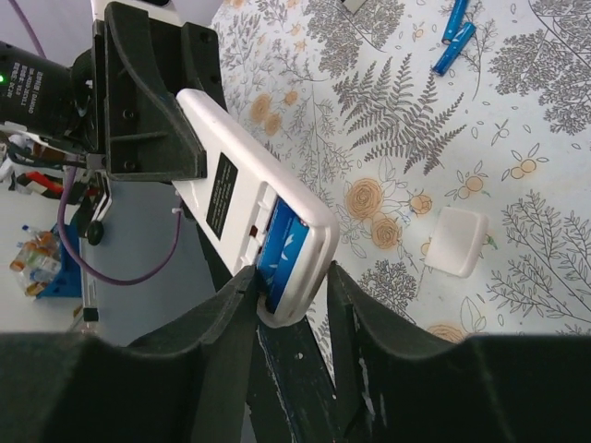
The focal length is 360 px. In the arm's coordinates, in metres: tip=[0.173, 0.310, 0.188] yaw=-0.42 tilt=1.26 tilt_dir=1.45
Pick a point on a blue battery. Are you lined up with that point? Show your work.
Blue battery: pixel (463, 37)
Spot straight below the gripper: (292, 272)
Offset right in the picture ~ 0.038 m
Offset up in the picture ~ 0.203 m
Picture right, in the arm's axes = (cos(yaw), sin(yaw)) = (cos(-0.42), sin(-0.42)) = (0.913, -0.408)
Picture up, in the arm's axes = (-sin(yaw), cos(yaw)) = (0.408, 0.913)
Move = offset right * picture right + offset up * picture up = 0.038 * (0.913, -0.408) + 0.203 * (0.408, 0.913) = (0.118, 0.170) m
New position = tip + move = (0.173, 0.310) + (0.118, 0.170) = (0.291, 0.480) m
Length of the move = sqrt(0.118**2 + 0.170**2) = 0.207 m
Lined up (within 0.02 m)? 0.207 >= 0.02, so no
